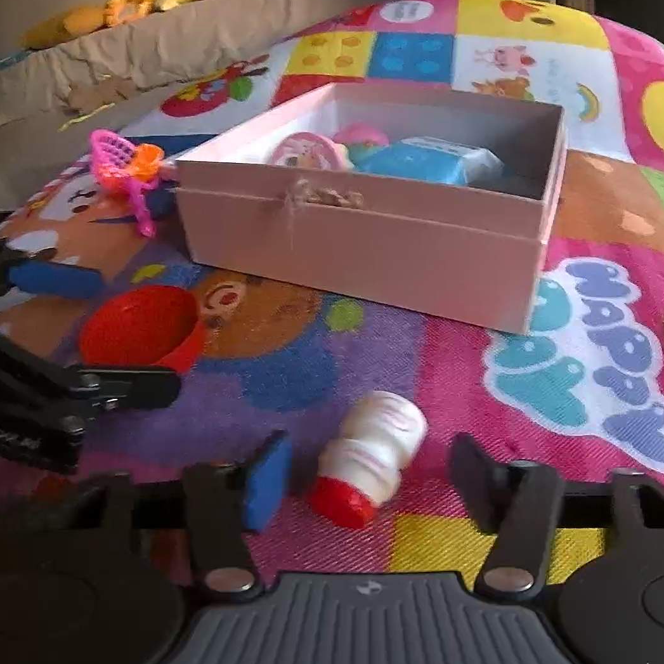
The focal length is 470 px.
How far are the play mat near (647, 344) and the small bottle near (373, 458) from each other?
Answer: Around 16 cm.
Estimate how far from the lens the small bottle is.
Answer: Around 13 cm.
Give me a length estimate for the small bottle.
Answer: Around 4 cm.
